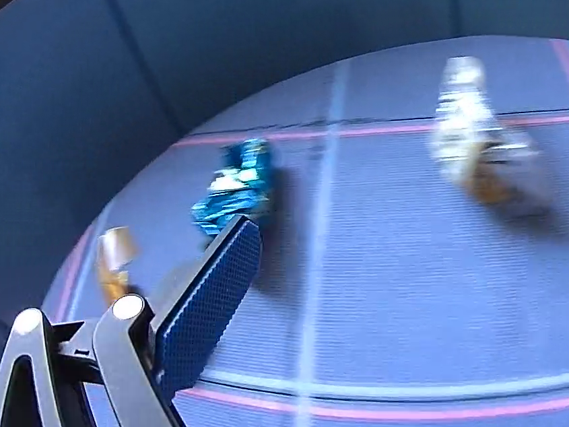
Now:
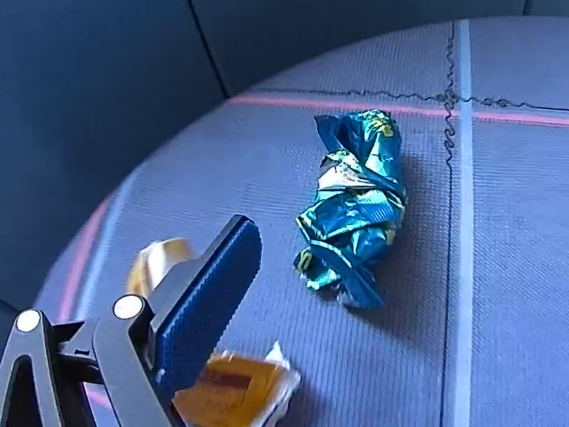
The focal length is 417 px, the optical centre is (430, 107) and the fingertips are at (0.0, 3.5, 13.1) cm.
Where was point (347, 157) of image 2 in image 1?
[230, 171]
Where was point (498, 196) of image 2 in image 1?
[351, 191]
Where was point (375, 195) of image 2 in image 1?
[246, 193]
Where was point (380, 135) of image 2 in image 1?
[256, 153]
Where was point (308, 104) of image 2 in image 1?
[221, 141]
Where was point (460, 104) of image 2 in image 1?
[330, 126]
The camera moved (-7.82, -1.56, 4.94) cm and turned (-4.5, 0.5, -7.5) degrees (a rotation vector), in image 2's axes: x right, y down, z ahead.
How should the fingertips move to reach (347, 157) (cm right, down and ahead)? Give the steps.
Match in image 1: (230, 171)
Lens distortion: too large to triangulate
Depth ≈ 14.9 cm
Right of the camera = (x - centre x) * depth / focal length = (347 - 430) * 14.9 / 417 = -3.0 cm
Down from the camera = (y - centre y) * depth / focal length = (157 - 107) * 14.9 / 417 = 1.8 cm
From the fingertips = (right, down, depth) - fingertips = (-3.0, 1.8, 14.9) - (0.0, 3.5, 13.1) = (-3.0, -1.7, 1.8) cm
Would closing now pinch that exact spot? no
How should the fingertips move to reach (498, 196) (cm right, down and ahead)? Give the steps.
Match in image 1: (351, 191)
Lens distortion: small
With the camera's turn undone = (351, 191) rotated by (4.5, -0.5, 7.5) degrees = (340, 146)
Parallax in x = 340 - 498 = -158 px
Pixels from centre = 340 - 430 = -90 px
Depth = (focal length * move right - pixels from centre * move ahead) / parallax = (417 * (-7.82) - (-90) * 4.94) / (-158) = (-3260.94 - (-444.6)) / (-158) = -2816.34 / (-158) = 17.8 cm
Right of the camera = (x - centre x) * depth / focal length = (498 - 430) * 17.8 / 417 = 2.9 cm
Down from the camera = (y - centre y) * depth / focal length = (196 - 107) * 17.8 / 417 = 3.8 cm
From the fingertips = (right, down, depth) - fingertips = (2.9, 3.8, 17.8) - (0.0, 3.5, 13.1) = (2.9, 0.3, 4.7) cm
Would closing now pinch that exact spot? no
